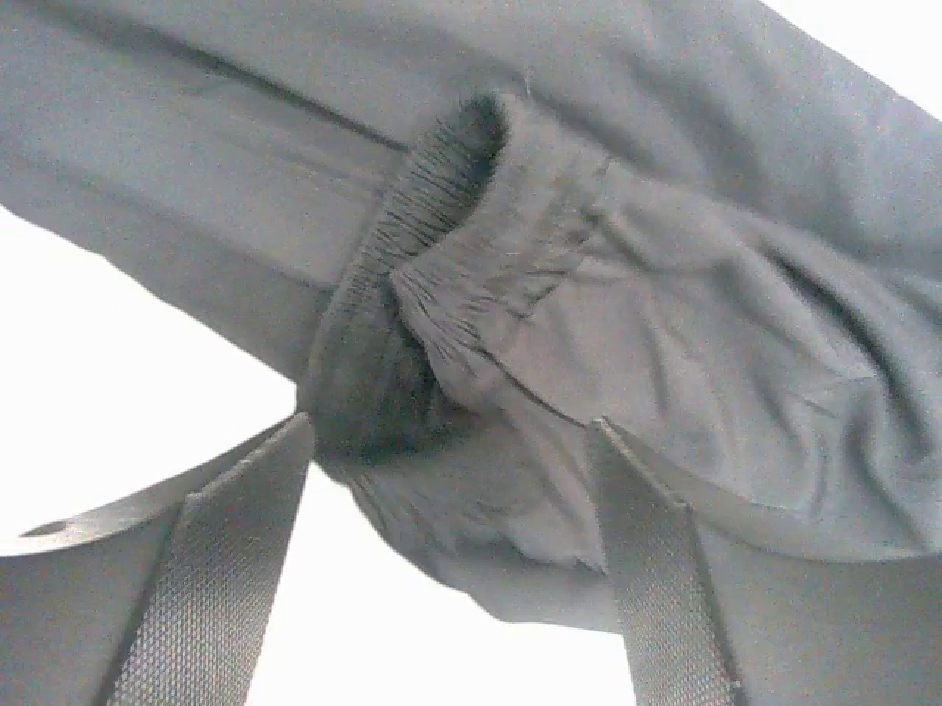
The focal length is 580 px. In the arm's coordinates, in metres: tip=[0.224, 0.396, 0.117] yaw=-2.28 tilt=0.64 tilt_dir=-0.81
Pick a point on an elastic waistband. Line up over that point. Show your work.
Elastic waistband: at (442, 221)
Where the gripper would land: (441, 358)
Offset right in the picture: about 0.000 m
Offset up in the picture: about 0.050 m
Picture right, in the arm's axes = (cos(yaw), sin(yaw)) = (cos(-2.28), sin(-2.28)) = (-0.651, -0.759)
Picture up, in the arm's axes = (-sin(yaw), cos(yaw)) = (0.759, -0.651)
Move = offset right * picture right + offset up * picture up = 0.000 * (-0.651, -0.759) + 0.050 * (0.759, -0.651) = (0.038, -0.033) m
New position = tip + move = (0.224, 0.396) + (0.038, -0.033) = (0.262, 0.363) m
Length of the move = sqrt(0.038^2 + (-0.033)^2) = 0.050 m
Lined up before the move (within 0.02 m)? 0.050 >= 0.02, so no
